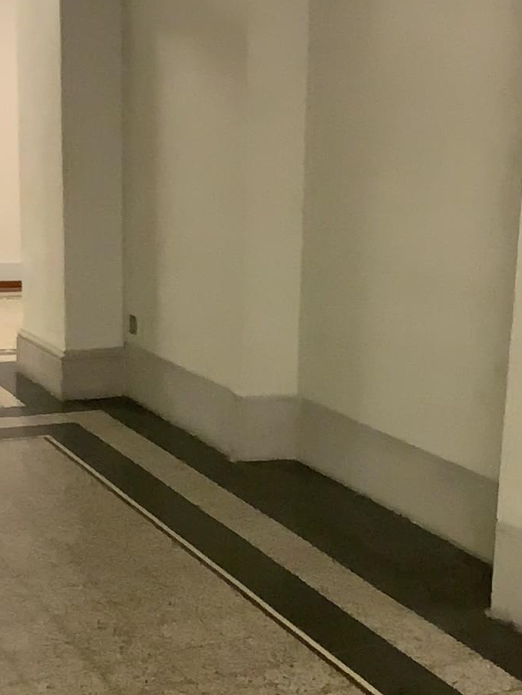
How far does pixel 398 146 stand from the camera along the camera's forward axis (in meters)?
4.79

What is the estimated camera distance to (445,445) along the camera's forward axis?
4605 millimetres

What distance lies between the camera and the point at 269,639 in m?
3.67

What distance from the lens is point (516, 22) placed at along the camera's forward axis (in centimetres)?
413

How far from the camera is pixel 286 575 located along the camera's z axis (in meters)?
4.16

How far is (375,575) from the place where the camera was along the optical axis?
13.7 ft
